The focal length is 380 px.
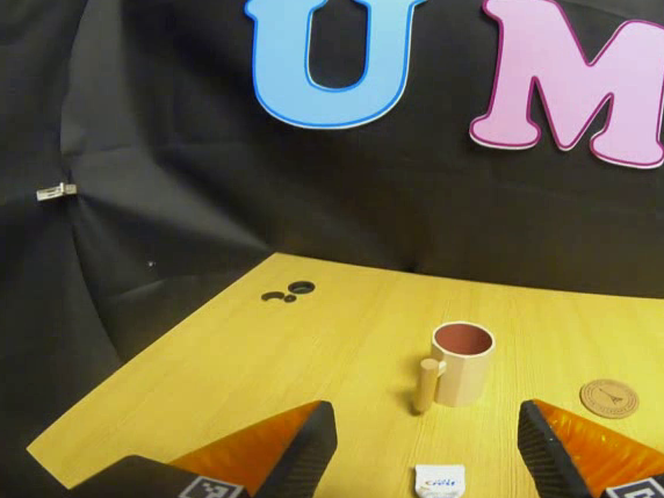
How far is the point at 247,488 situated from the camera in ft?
0.284

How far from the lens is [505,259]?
63.7 centimetres

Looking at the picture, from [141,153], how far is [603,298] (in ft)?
3.445

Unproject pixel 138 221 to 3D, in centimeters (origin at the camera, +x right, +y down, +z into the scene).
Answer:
(-44.9, -6.7, 76.9)

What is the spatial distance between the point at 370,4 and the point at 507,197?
0.454m

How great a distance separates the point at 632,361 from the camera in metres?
0.409

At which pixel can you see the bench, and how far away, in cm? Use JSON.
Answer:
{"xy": [340, 362], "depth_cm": 50.2}

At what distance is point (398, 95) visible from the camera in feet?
1.824

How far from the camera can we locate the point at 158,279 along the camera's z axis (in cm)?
82.2

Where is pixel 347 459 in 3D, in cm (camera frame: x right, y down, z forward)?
(0.1, 25.5, 34.3)

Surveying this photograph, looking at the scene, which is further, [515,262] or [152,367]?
[515,262]

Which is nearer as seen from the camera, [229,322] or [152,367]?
[152,367]

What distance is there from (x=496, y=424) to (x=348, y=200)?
0.503 m

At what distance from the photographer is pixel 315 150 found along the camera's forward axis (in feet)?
2.192

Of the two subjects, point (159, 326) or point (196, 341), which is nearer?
point (196, 341)

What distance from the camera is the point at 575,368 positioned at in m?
0.429

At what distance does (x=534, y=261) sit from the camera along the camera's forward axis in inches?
24.12

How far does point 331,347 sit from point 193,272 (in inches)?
18.54
